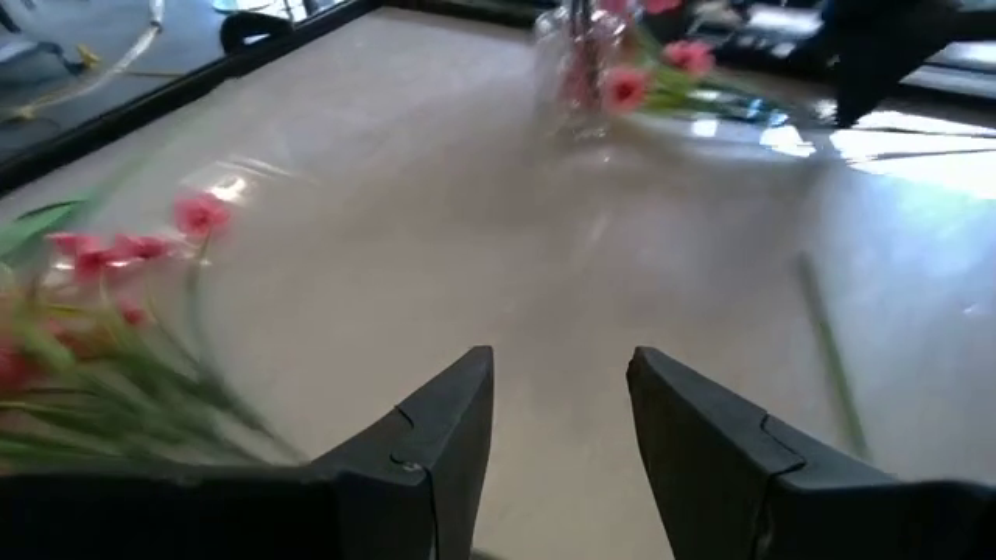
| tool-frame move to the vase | Right 4 cm / up 10 cm / forward 30 cm |
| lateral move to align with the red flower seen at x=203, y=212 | Left 23 cm |
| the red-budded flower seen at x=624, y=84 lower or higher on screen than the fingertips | Higher |
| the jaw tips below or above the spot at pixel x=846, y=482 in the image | Above |
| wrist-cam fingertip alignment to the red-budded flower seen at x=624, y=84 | Right 9 cm / up 7 cm |
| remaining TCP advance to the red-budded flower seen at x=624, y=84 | 33 cm |
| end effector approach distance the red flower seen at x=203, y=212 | 26 cm |
